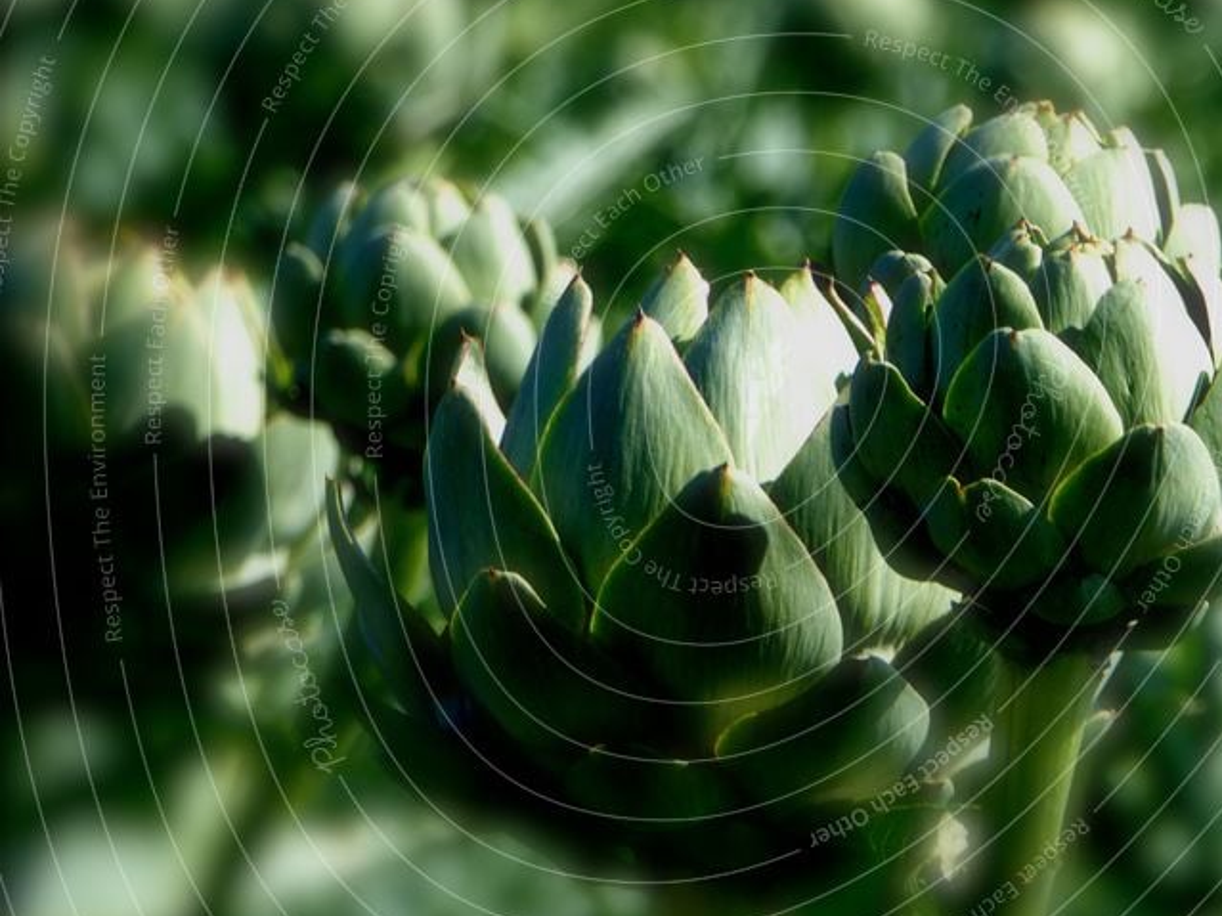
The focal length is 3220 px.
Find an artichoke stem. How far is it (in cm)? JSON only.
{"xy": [1029, 804], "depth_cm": 61.0}
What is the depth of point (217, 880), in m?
0.695
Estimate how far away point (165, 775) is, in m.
0.702
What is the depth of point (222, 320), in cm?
65.5
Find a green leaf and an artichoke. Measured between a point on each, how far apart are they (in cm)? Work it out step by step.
Green leaf: pixel (486, 503), depth ~ 56.9 cm
Artichoke: pixel (658, 568), depth ~ 55.2 cm
Difference across the image ~ 3.3 cm
Depth difference = 56.9 - 55.2 = 1.7 cm
Total distance = sqrt(difference across the image**2 + depth difference**2) = sqrt(3.3**2 + 1.7**2) = 3.7 cm
